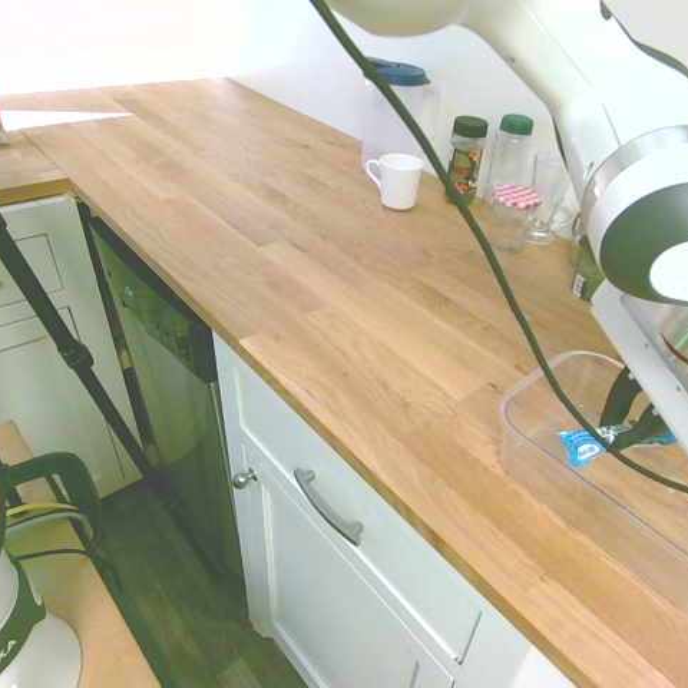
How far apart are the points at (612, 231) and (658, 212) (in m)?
0.026
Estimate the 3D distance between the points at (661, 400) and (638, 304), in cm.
8.1
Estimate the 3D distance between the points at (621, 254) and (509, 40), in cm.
14.2
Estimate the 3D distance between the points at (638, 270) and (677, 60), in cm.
16.4
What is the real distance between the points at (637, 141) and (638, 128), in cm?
1.2
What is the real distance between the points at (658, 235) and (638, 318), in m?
0.192
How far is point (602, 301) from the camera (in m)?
0.509
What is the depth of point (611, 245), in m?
0.316
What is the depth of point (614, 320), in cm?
49.8
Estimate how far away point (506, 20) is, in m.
0.316
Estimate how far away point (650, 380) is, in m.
0.467
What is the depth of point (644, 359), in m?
0.470
